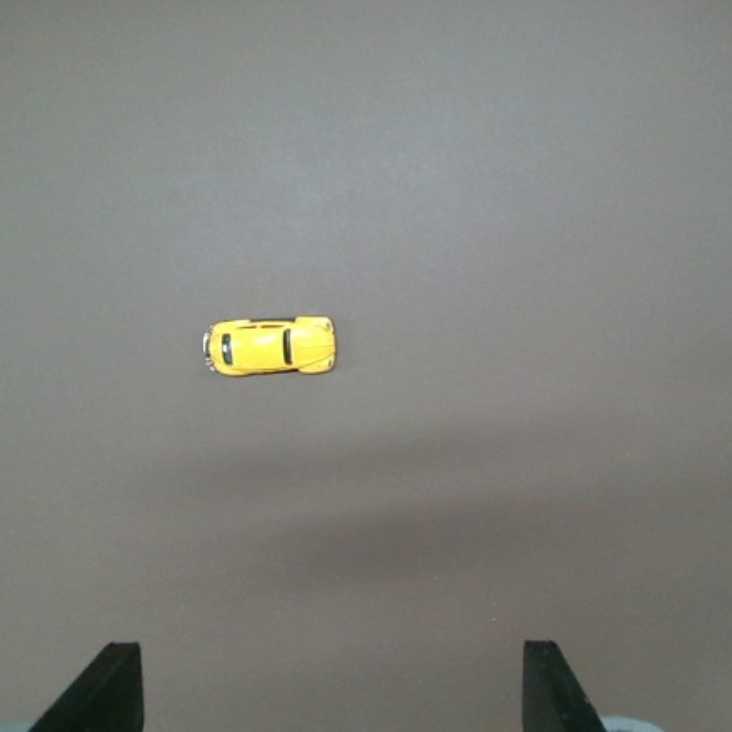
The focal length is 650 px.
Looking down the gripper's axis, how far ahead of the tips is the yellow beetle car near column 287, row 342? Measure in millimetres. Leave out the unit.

380

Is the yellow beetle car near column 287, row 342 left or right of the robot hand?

left

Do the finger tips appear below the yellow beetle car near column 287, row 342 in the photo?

yes

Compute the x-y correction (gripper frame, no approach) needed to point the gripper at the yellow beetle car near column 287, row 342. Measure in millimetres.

left by 63; up by 83

